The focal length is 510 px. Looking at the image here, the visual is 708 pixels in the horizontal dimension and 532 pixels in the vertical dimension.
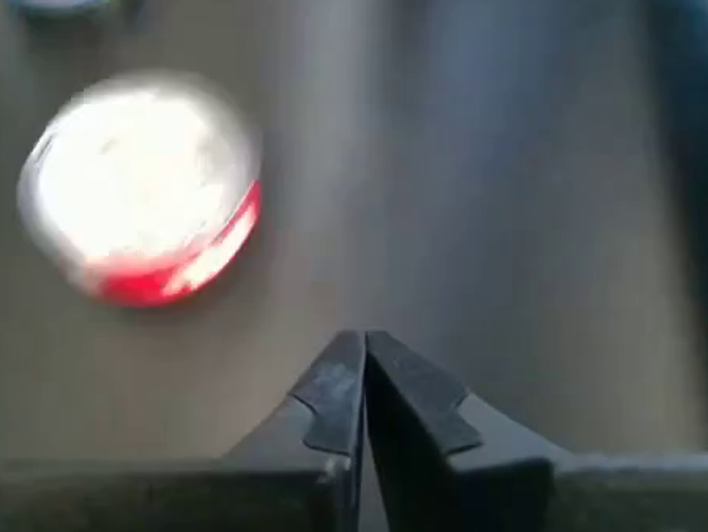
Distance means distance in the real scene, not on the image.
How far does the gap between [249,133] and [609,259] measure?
0.17 metres

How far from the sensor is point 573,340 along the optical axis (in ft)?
0.69

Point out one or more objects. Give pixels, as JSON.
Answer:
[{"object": "red-sided can", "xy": [142, 183]}]

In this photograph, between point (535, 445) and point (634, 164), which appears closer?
point (535, 445)

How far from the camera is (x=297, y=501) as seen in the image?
33 millimetres

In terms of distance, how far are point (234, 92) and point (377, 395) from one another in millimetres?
208

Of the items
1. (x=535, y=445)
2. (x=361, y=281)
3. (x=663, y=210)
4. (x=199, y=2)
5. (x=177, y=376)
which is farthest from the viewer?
(x=199, y=2)

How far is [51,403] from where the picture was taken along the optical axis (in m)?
0.18

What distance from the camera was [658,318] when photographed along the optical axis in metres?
0.22

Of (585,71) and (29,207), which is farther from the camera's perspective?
(585,71)

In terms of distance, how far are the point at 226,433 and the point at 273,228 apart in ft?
0.28

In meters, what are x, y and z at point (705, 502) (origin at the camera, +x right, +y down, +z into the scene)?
(0.023, 0.016, 0.036)

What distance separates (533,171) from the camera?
25.0 centimetres

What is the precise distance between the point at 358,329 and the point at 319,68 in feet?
0.47

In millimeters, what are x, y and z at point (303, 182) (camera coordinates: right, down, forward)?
(-23, -38, 232)

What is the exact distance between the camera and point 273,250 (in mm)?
215

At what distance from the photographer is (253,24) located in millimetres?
277

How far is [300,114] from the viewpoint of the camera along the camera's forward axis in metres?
0.25
